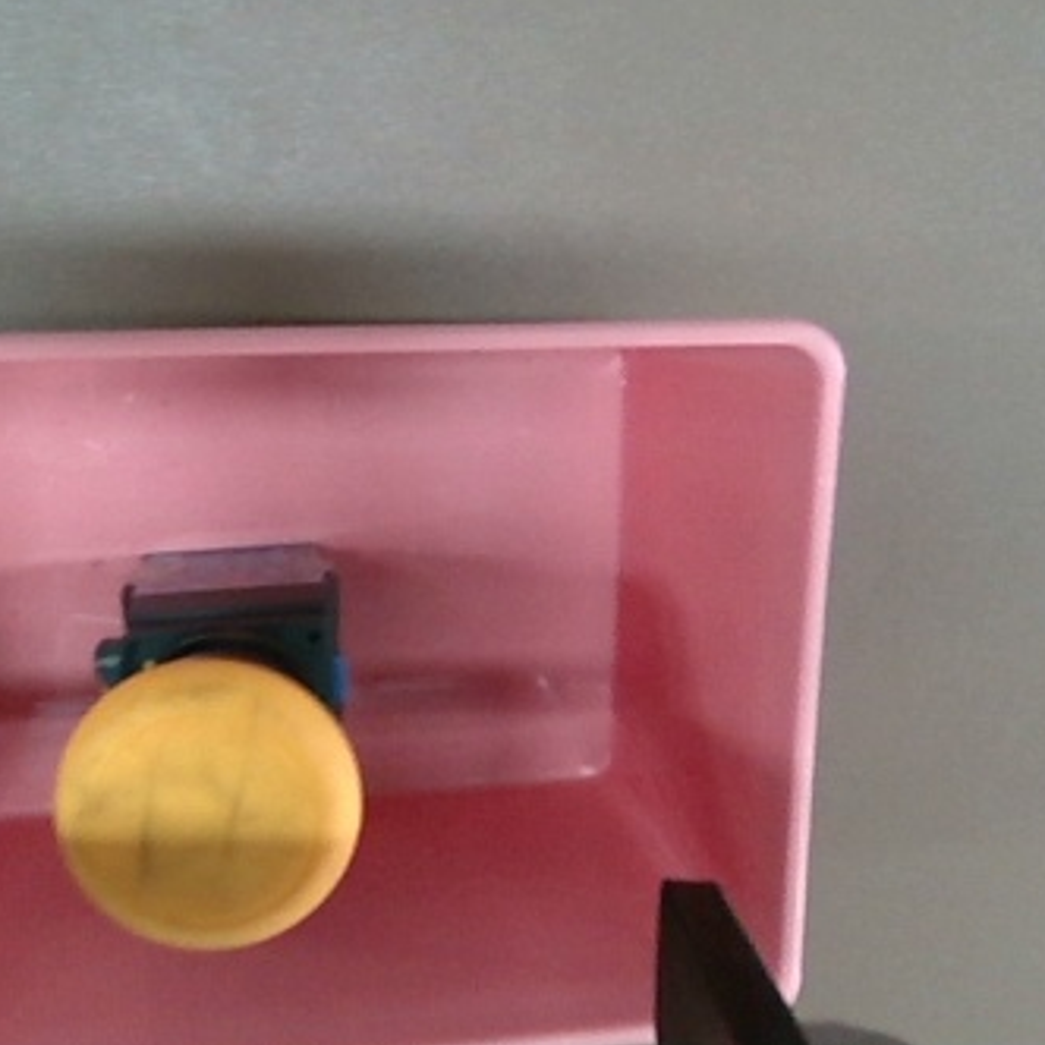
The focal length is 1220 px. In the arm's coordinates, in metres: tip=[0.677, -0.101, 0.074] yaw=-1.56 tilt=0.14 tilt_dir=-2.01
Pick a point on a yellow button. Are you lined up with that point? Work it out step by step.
Yellow button: at (206, 785)
Going straight down, the gripper lands at: (311, 911)
Error right in the picture ≈ -0.014 m
Error up in the picture ≈ 0.023 m
Picture right, in the arm's axes = (cos(yaw), sin(yaw)) = (cos(-1.56), sin(-1.56)) = (0.011, -1.000)
Picture up, in the arm's axes = (-sin(yaw), cos(yaw)) = (1.000, 0.011)
Move = error right · picture right + error up · picture up = -0.014 · (0.011, -1.000) + 0.023 · (1.000, 0.011) = (0.023, 0.014) m
Goal = tip + move = (0.677, -0.101) + (0.023, 0.014) = (0.700, -0.087) m
Distance to move = √(0.023² + 0.014²) = 0.027 m
Lined up (within 0.02 m)? 0.027 ≥ 0.02, so no
